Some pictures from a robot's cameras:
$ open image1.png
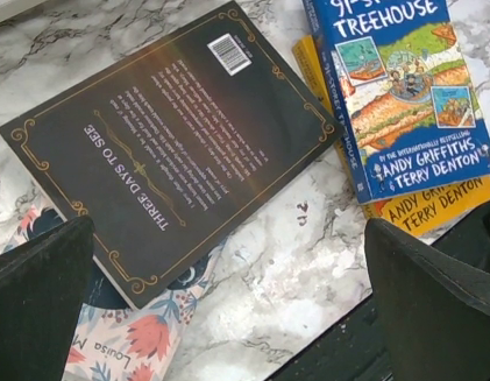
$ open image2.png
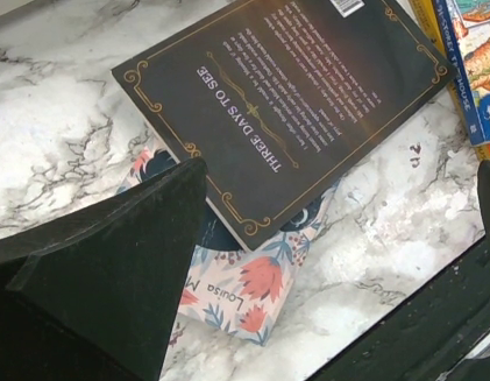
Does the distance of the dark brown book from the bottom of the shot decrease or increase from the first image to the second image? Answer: increase
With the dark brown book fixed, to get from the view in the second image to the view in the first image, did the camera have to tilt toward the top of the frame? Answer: yes
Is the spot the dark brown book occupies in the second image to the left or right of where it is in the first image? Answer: right
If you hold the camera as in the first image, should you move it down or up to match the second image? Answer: down
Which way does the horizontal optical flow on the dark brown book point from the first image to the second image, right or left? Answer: right
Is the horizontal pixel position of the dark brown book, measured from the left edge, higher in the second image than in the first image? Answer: yes
